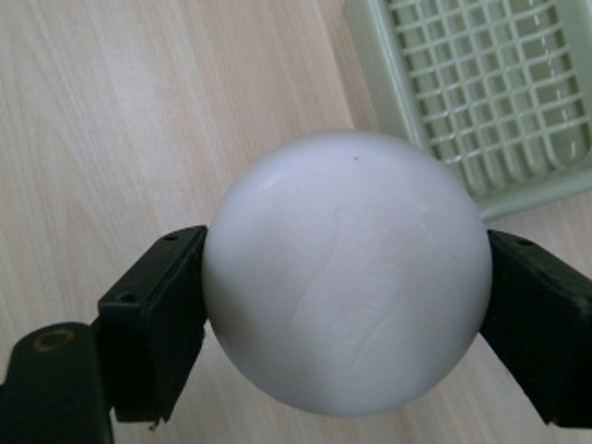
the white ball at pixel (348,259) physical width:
6 cm
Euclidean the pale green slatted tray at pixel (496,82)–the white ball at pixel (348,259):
13 cm
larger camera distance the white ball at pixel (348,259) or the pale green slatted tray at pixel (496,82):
the pale green slatted tray
